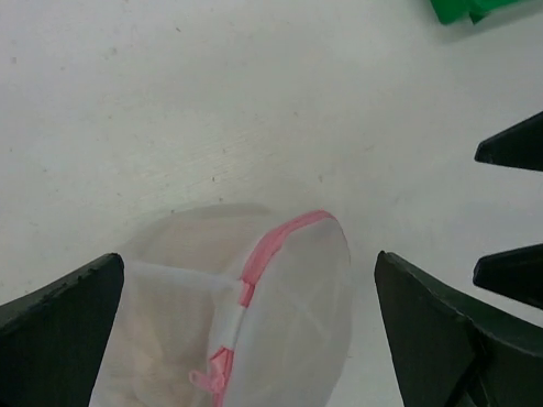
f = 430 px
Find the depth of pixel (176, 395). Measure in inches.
10.6 in.
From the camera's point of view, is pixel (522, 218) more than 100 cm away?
No.
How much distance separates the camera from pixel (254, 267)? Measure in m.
0.241 m.
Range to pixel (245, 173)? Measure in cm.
37.7 cm.
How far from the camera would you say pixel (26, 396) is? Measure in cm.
8.9 cm.
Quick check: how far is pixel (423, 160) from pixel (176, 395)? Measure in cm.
32.1 cm.
